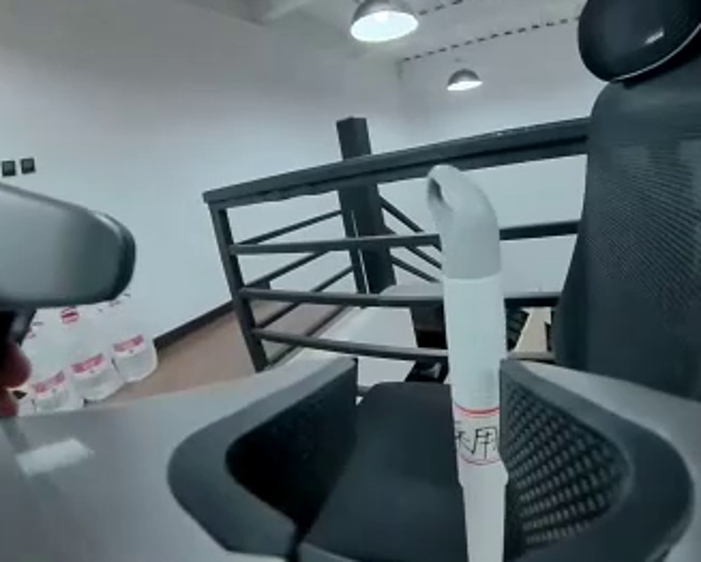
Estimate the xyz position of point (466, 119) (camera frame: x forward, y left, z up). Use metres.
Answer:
(4.747, -1.901, 2.718)

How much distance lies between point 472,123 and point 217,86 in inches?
160.73

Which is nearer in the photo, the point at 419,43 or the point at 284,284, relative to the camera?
the point at 284,284

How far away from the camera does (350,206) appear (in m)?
1.96

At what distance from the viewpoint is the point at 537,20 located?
3374 millimetres

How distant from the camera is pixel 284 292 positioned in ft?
3.97

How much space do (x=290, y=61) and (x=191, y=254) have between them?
2.22 metres

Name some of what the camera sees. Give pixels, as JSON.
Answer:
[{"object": "handle", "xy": [472, 412]}]

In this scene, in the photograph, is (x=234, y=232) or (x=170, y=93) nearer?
(x=170, y=93)

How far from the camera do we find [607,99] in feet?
1.01

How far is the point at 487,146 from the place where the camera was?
60.7cm

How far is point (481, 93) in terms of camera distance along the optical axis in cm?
445.7

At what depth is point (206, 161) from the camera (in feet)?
8.23

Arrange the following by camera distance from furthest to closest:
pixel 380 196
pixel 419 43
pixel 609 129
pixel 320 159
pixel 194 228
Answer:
pixel 419 43
pixel 320 159
pixel 194 228
pixel 380 196
pixel 609 129

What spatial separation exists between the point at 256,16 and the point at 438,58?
11.397ft

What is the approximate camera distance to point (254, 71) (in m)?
2.69

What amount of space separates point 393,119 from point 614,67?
5.07m

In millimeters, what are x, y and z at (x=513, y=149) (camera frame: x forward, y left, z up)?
(581, -339, 272)
